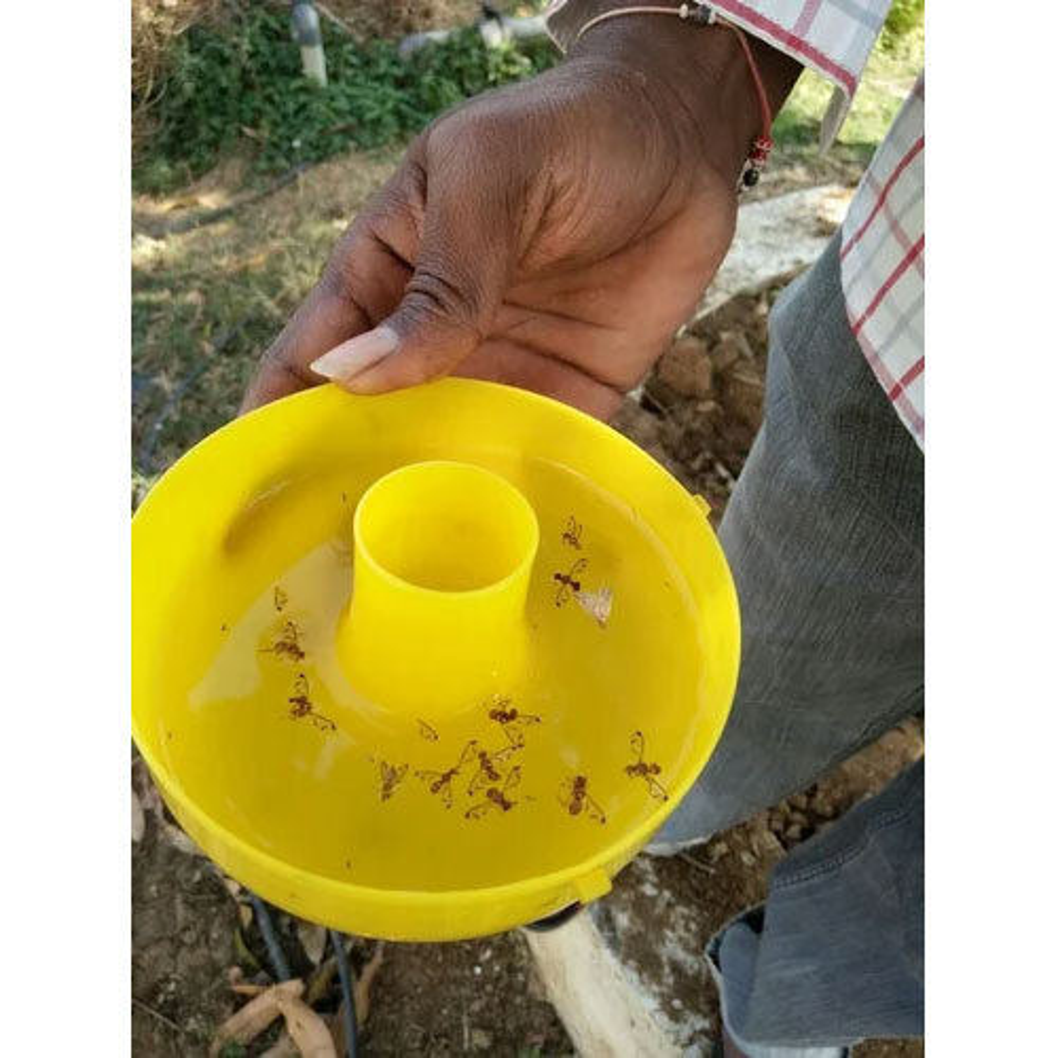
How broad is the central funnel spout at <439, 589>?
0.034m
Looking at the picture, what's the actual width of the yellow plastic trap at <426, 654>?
0.121m
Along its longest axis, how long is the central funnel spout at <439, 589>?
0.051m
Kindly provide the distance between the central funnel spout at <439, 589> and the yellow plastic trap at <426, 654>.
0.021m
